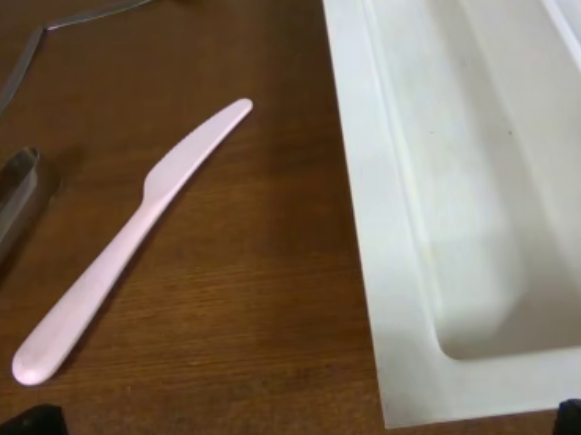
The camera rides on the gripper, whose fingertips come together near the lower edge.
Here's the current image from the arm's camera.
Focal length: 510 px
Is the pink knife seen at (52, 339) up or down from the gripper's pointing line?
The gripper should go down.
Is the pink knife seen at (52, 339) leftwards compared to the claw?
Yep.
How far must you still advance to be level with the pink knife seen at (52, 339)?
Roughly 4.2 inches ahead of the tips.
